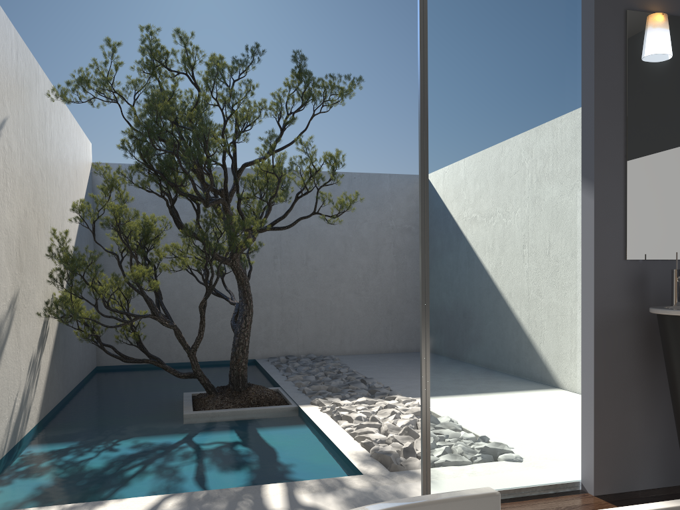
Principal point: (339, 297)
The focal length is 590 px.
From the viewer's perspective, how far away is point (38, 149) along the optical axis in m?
4.93

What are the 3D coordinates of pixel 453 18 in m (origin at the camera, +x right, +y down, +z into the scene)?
(0.56, -1.37, 2.87)

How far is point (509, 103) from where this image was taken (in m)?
2.96

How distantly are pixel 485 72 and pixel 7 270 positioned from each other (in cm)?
332

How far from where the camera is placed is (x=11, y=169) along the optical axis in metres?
4.15

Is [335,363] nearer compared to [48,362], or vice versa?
[48,362]

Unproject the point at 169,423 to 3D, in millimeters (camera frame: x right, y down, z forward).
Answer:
(-1421, 1049, 4899)

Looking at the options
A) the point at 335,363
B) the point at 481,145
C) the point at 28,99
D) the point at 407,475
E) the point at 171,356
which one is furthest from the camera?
the point at 171,356

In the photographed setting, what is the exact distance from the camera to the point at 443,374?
2.91m

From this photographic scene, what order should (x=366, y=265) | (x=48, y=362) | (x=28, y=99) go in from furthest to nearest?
(x=366, y=265) → (x=48, y=362) → (x=28, y=99)

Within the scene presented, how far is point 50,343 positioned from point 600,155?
4.67m

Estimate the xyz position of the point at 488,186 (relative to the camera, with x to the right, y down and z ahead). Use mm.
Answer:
(745, -555, 2947)

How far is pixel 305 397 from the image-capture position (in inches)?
224

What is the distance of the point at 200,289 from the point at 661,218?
252 inches

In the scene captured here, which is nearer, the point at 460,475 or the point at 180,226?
the point at 460,475

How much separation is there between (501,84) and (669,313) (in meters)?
1.36

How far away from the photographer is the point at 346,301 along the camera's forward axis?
8.86 metres

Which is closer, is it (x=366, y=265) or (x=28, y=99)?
(x=28, y=99)

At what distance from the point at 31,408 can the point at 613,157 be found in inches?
173

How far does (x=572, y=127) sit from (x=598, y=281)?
82 cm

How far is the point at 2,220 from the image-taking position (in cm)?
391

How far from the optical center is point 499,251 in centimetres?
297

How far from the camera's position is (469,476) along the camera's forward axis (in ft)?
9.71
